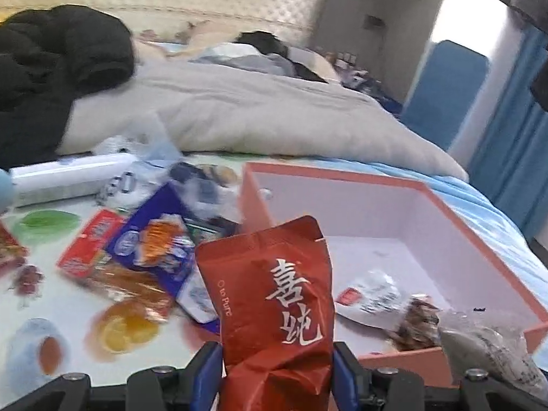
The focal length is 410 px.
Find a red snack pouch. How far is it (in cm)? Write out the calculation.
Position in the image: (269, 279)
Endpoints: (222, 343), (332, 337)
Size in pixels = sqrt((332 - 222)^2 + (343 - 337)^2) = 110 px
Actual size: about 4.0 cm
Depth = focal length * actual size / size in pixels = 410 * 4.0 / 110 = 14.9 cm
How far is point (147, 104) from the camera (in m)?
0.720
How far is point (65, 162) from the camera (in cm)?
53.8
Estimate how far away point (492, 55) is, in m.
1.843
